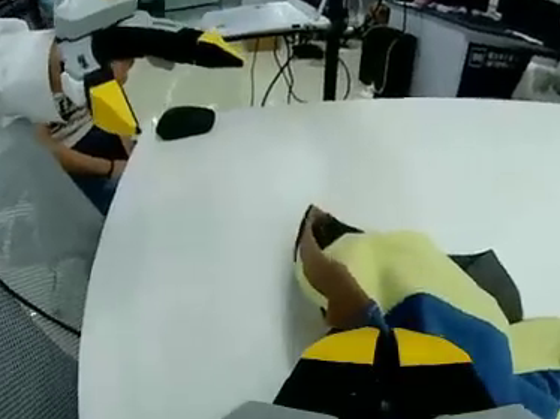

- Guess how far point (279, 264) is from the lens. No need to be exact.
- 29cm
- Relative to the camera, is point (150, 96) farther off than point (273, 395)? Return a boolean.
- True
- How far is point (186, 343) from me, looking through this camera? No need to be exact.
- 23cm
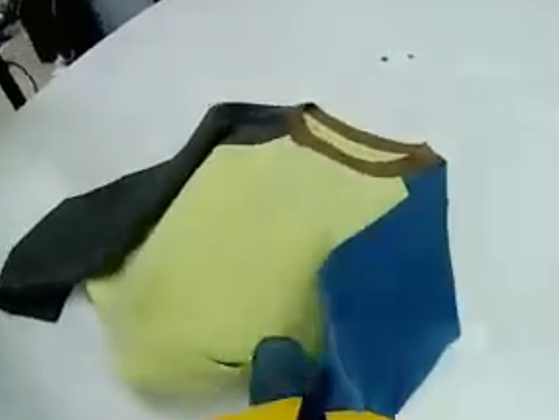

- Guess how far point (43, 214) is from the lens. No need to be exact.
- 38cm
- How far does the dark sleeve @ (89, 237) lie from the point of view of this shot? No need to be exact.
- 33cm
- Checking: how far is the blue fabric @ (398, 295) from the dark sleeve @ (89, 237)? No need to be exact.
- 25cm
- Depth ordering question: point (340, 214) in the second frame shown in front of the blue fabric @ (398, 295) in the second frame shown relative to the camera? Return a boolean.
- False
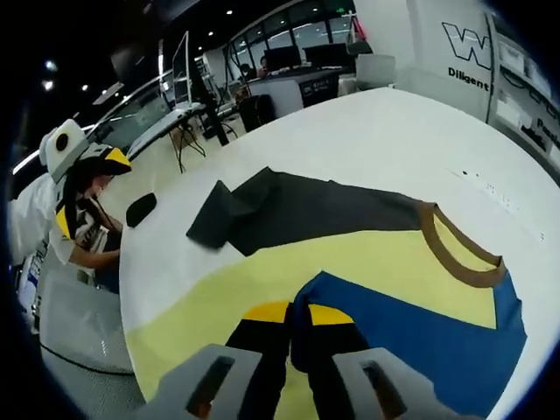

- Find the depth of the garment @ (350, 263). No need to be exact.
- 16cm
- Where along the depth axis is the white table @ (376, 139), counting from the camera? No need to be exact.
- 31cm
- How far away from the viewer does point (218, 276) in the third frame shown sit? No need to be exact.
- 18cm
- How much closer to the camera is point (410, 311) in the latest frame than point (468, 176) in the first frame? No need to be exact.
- 24cm
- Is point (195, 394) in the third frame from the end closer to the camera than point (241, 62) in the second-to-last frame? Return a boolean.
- True
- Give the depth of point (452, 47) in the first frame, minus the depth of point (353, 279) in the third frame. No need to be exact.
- 154cm
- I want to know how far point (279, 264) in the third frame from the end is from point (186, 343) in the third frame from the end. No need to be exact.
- 11cm
